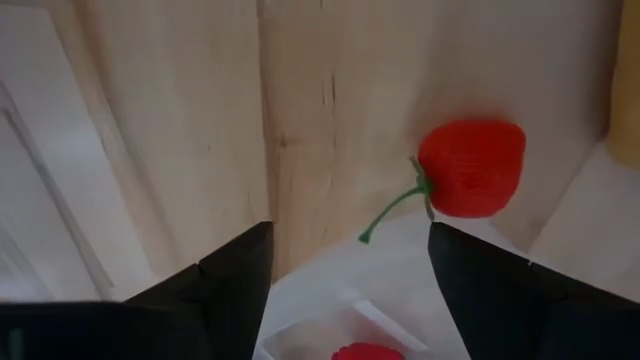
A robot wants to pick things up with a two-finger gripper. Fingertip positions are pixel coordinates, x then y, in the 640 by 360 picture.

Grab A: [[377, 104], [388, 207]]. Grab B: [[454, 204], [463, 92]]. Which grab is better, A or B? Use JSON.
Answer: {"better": "B", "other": "slips"}

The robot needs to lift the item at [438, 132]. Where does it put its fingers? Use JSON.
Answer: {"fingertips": [[455, 57], [461, 226]]}

